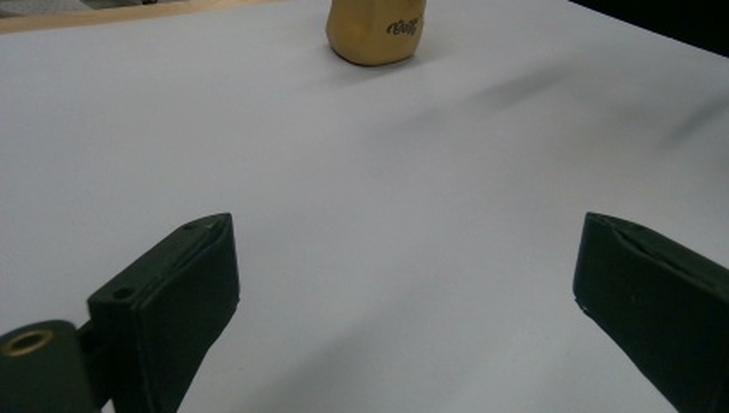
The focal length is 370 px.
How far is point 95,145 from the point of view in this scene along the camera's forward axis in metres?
0.211

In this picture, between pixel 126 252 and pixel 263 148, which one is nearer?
pixel 126 252

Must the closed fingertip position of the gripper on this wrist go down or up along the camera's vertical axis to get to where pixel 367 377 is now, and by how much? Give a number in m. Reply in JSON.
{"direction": "down", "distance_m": 0.056}

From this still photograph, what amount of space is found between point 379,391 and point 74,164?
19.5 cm

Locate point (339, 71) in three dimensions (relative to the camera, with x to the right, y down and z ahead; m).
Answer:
(-0.021, -0.112, 0.310)

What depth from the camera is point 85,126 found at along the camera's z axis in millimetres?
221

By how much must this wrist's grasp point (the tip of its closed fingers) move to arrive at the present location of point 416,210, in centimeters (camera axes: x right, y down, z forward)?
(1.9, -0.5, 9.1)

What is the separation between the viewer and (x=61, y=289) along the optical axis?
5.83 inches

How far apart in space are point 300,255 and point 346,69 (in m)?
0.196

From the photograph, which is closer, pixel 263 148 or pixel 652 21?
pixel 263 148

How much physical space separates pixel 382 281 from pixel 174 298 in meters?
0.113

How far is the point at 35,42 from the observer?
285 mm

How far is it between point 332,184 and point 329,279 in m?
0.063

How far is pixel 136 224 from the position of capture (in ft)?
0.577

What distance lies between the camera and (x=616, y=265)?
3.14 inches

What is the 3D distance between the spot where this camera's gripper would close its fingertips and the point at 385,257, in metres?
0.068

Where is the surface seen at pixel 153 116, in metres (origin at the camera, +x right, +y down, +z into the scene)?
(-0.135, -0.058, 0.237)

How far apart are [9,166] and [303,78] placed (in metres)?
0.188

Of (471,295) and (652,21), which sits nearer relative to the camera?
(471,295)

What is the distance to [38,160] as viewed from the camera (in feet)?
0.647

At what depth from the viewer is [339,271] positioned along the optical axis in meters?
0.171

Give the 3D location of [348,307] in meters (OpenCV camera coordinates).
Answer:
(-0.007, 0.043, 0.159)

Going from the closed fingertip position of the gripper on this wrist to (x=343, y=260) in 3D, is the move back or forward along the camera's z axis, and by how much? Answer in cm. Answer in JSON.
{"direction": "forward", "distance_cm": 6.2}

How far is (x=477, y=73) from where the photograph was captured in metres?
0.340

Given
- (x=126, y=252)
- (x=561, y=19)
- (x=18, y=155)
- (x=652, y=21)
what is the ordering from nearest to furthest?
(x=126, y=252) < (x=18, y=155) < (x=561, y=19) < (x=652, y=21)

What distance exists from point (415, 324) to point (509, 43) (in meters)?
0.362

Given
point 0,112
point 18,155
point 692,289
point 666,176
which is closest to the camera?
point 692,289
